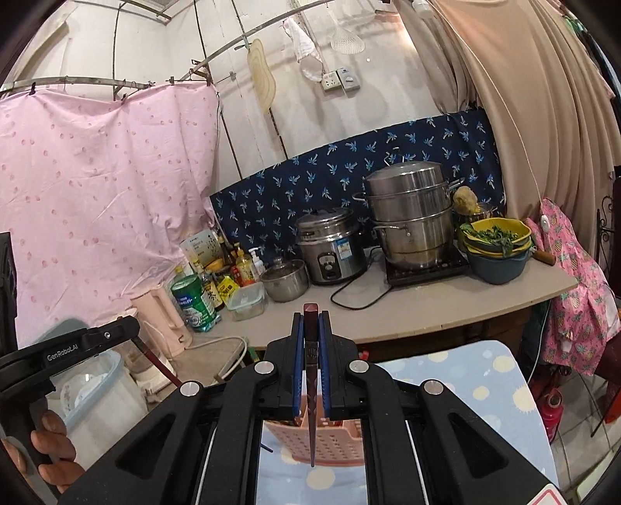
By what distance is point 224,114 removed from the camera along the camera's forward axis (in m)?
1.12

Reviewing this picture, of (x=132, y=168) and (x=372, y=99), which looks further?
(x=372, y=99)

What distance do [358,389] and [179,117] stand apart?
131.0 cm

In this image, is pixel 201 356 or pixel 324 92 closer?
pixel 201 356

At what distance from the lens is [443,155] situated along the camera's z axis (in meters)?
0.87

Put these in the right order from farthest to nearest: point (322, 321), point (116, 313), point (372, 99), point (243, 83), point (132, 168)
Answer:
point (243, 83)
point (372, 99)
point (132, 168)
point (116, 313)
point (322, 321)

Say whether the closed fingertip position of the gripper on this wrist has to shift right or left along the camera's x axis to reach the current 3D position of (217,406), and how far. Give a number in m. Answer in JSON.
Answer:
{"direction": "left", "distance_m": 0.031}

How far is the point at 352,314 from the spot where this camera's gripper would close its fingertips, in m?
0.60

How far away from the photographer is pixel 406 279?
0.73 m

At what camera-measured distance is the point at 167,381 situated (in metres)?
0.54

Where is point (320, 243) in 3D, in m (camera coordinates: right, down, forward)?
(0.031, -0.061, 0.858)

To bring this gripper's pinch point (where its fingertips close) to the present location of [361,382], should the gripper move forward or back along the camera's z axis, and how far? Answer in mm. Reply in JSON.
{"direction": "back", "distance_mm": 59}

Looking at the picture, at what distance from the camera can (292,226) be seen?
1.19 m

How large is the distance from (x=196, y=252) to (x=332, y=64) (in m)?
1.17

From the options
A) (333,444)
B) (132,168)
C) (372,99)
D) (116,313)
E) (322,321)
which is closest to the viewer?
(322,321)

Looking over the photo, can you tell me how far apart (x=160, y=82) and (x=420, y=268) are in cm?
151.4

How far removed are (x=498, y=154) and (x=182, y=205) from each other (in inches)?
57.15

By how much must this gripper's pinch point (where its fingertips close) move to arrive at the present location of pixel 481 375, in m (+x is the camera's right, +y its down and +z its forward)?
(0.348, 0.199, 0.233)

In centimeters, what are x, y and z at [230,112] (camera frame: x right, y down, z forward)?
(-45.9, -83.4, 110.6)

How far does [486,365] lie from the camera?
14.82 inches

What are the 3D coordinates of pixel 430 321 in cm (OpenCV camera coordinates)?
(30.3, 15.6, 55.0)

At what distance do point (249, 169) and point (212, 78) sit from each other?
2.163 ft

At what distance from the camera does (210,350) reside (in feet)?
2.22

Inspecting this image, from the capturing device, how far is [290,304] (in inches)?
35.20

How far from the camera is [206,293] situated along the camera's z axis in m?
0.89

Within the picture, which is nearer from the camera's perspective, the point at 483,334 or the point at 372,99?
the point at 483,334

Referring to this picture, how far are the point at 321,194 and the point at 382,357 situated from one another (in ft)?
2.42
